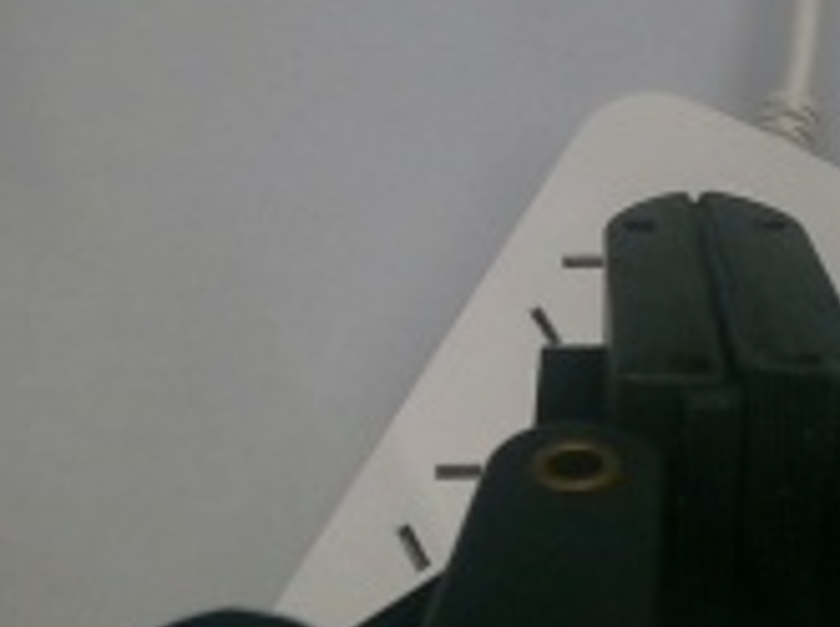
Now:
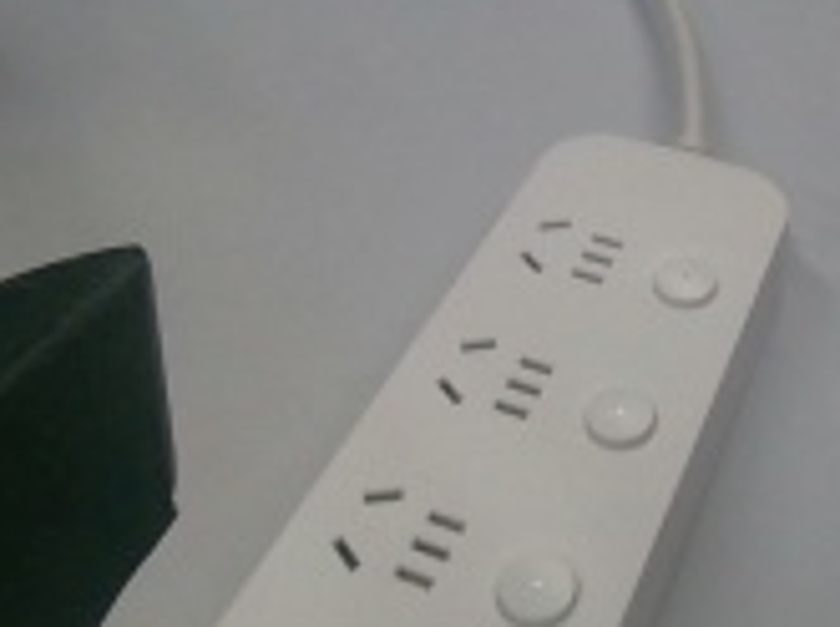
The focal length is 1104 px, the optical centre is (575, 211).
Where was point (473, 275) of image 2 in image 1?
[465, 340]
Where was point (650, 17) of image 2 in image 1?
out of view
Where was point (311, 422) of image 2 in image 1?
[257, 466]
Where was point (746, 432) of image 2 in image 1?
hidden
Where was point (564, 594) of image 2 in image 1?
out of view
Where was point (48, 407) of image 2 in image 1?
on the gripper
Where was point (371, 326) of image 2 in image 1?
[343, 320]
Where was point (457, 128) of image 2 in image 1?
out of view
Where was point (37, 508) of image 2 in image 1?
on the gripper
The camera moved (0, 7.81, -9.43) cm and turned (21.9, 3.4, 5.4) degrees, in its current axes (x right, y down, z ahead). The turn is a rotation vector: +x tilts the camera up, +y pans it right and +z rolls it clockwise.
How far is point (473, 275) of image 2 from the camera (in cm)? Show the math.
Match in image 1: (465, 340)
Lens distortion: small
Without the rotation = (465, 340) rotated by (-21.9, -3.4, -5.4) degrees = (415, 830)
Parallax in y = 830 − 275 = 555 px
Pixels from centre = 830 − 211 = 619 px
Depth = (focal length × move down − pixels from centre × move ahead) ÷ parallax = (1104 × 7.81 − 619 × (-9.43)) ÷ 555 = (8622.24 − (-5837.17)) ÷ 555 = 14459.41 ÷ 555 = 26.1 cm
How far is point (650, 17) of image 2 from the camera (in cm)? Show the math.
Match in image 1: out of view, so can't triangulate
Depth ≈ 40.1 cm
